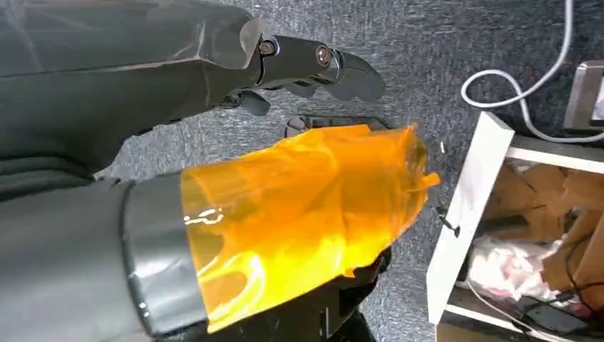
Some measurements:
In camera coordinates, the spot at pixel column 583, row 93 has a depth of 0.44 metres.
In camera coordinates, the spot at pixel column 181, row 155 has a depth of 0.76 metres.
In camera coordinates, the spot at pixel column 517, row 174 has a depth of 0.49 metres.
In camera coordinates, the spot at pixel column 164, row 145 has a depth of 0.77 metres.
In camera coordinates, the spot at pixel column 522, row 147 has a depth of 0.41 metres.
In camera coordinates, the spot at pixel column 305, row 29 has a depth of 0.55 metres.
